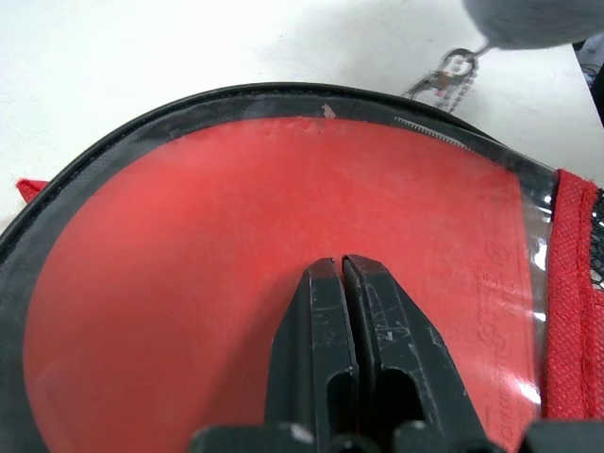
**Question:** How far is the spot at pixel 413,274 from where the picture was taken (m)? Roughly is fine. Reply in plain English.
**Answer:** The camera is separated from the spot at pixel 413,274 by 0.11 metres.

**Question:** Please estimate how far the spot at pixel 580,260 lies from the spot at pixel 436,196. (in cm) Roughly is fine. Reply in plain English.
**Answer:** Measured point to point, the spot at pixel 580,260 and the spot at pixel 436,196 are 5 centimetres apart.

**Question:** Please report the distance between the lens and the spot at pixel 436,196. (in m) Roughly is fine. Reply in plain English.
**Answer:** From where the picture was taken, the spot at pixel 436,196 is about 0.13 metres away.

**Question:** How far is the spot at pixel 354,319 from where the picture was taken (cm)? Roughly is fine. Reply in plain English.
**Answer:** The spot at pixel 354,319 has a depth from the camera of 7 centimetres.

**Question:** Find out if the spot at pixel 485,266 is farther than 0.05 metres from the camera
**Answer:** Yes.

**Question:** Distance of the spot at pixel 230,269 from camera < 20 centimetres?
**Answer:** Yes.

